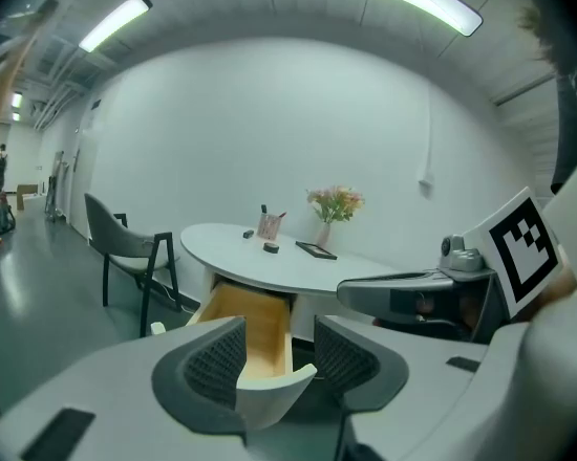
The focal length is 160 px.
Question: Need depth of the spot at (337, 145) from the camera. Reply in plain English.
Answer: The spot at (337, 145) appears at a camera distance of 851 mm.

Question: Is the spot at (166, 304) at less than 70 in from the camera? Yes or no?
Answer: Yes.

